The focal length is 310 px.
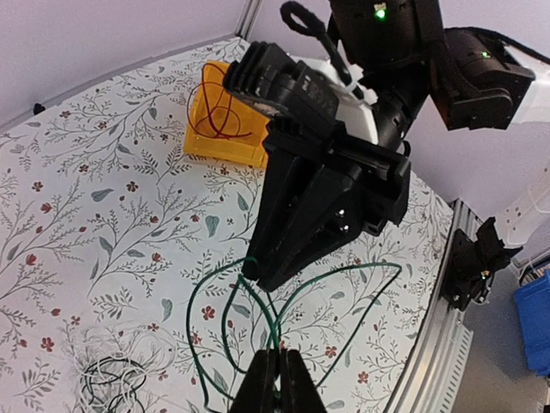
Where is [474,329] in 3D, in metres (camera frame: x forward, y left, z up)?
(0.477, -0.389, -0.241)

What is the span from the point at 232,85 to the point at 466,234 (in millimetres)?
700

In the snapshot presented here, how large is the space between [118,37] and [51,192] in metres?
0.32

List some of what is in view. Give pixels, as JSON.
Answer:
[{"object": "blue bin", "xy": [542, 318]}, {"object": "dark red cable", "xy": [215, 107]}]

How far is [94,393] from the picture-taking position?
0.25 metres

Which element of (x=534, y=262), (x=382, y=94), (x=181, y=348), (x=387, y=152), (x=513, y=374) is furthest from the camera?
(x=534, y=262)

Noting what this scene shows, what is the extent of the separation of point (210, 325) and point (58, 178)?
0.946 feet

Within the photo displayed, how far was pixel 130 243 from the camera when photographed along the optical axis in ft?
1.16

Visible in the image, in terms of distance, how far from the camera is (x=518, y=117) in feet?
0.62

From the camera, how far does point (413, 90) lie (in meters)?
0.20

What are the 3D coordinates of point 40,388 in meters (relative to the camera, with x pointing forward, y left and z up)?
(0.222, 0.252, -0.195)

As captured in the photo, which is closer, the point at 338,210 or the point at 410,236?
the point at 338,210

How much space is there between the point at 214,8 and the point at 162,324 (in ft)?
2.19

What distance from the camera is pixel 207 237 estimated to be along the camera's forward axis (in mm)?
398

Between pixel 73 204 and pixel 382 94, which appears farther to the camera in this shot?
pixel 73 204

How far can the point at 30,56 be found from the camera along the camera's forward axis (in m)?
0.33

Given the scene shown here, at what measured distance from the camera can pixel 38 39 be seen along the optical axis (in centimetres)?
32.6

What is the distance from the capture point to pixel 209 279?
0.37 meters
